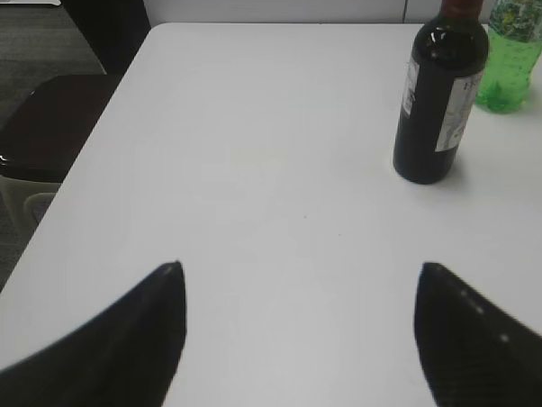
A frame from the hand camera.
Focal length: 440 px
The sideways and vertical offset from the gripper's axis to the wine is 114 millimetres to the right and 12 millimetres up.
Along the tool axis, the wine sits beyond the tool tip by 253 millimetres.
